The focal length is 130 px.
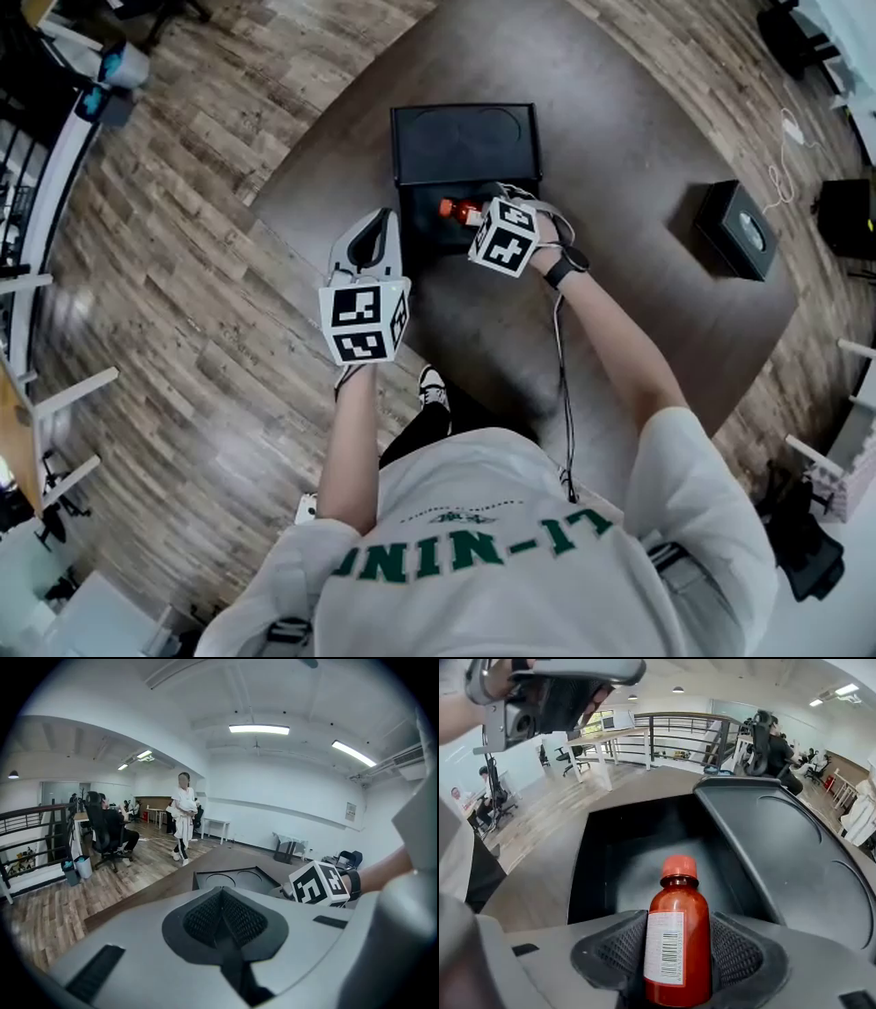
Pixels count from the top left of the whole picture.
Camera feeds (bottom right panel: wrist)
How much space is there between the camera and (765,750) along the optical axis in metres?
1.179

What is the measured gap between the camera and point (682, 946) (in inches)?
3.29

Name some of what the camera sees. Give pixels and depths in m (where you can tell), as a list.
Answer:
- bottle [678,929]: 0.091 m
- black box [594,863]

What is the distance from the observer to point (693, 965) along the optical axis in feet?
0.242

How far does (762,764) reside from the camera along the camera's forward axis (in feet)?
4.258

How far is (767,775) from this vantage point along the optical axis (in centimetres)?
134.5

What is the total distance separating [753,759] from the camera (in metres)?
1.428

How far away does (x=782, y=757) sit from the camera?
3.573 feet
